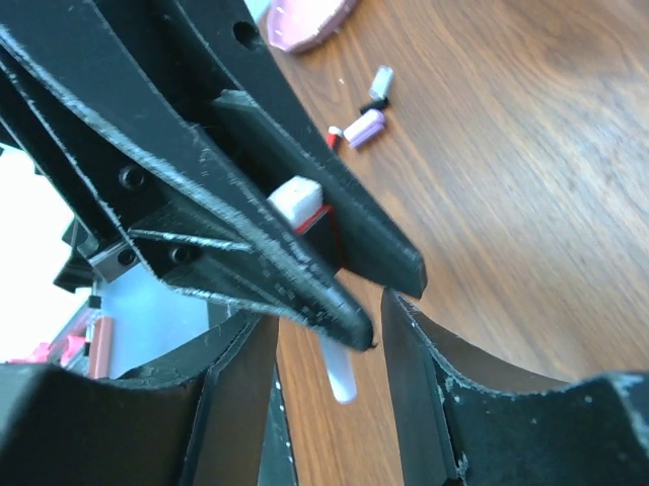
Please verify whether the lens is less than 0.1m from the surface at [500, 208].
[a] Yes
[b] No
[b]
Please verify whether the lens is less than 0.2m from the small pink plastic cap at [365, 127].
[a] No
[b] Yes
[a]
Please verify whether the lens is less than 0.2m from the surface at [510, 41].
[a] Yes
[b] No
[b]
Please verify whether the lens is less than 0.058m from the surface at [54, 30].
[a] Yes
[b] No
[b]
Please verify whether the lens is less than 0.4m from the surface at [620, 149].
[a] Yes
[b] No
[a]
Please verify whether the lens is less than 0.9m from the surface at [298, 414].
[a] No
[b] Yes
[b]
